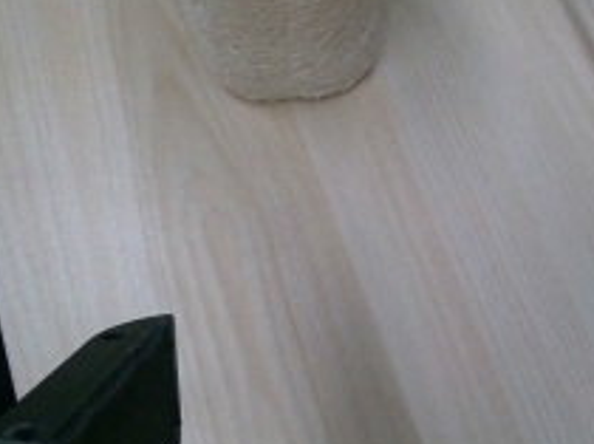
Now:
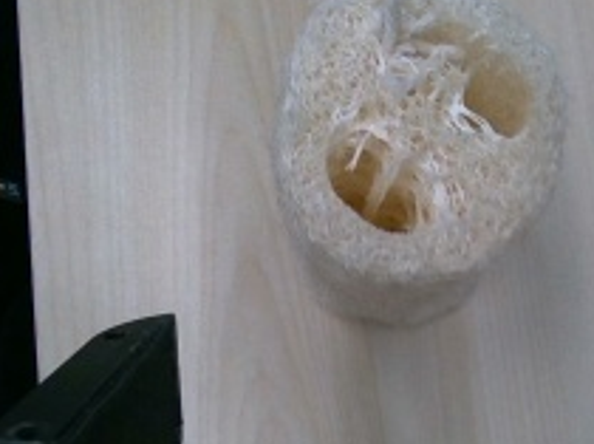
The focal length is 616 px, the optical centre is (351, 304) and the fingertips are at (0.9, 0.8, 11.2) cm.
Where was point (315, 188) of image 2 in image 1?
out of view
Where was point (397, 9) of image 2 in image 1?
out of view
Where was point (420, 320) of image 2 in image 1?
[335, 90]
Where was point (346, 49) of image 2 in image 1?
out of view
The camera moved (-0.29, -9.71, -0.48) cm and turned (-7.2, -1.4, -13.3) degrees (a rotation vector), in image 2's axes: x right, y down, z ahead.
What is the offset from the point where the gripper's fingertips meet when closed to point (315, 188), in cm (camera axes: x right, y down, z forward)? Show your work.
Match in image 1: out of view, so can't triangulate
Depth ≈ 11.9 cm
Right of the camera = (x − centre x) × depth / focal length = (315 − 351) × 11.9 / 616 = -0.7 cm
Down from the camera = (y − centre y) × depth / focal length = (188 − 304) × 11.9 / 616 = -2.2 cm
From the fingertips = (right, down, depth) − fingertips = (-0.7, -2.2, 11.9) − (0.9, 0.8, 11.2) = (-1.6, -3.0, 0.7) cm
Would the fingertips close on that exact spot? no
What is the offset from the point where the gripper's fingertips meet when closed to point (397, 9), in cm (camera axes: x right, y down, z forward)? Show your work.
Match in image 1: out of view, so can't triangulate
Depth ≈ 12.0 cm
Right of the camera = (x − centre x) × depth / focal length = (397 − 351) × 12.0 / 616 = 0.9 cm
Down from the camera = (y − centre y) × depth / focal length = (9 − 304) × 12.0 / 616 = -5.7 cm
From the fingertips = (right, down, depth) − fingertips = (0.9, -5.7, 12.0) − (0.9, 0.8, 11.2) = (0.0, -6.5, 0.8) cm
Would the fingertips close on that exact spot? no
